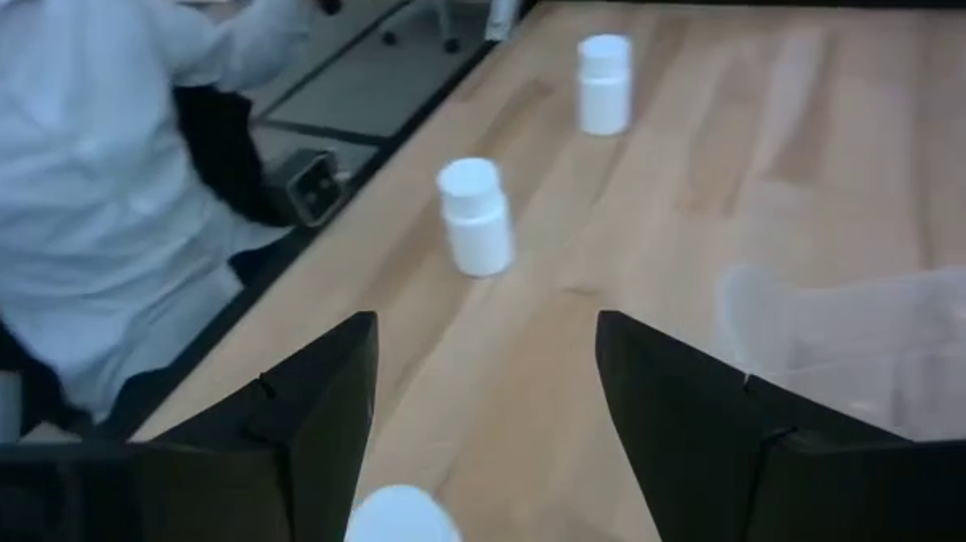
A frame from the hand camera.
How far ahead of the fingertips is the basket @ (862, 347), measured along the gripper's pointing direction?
0.138 meters
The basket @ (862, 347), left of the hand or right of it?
Right
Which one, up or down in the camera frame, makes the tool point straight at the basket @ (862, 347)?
Down
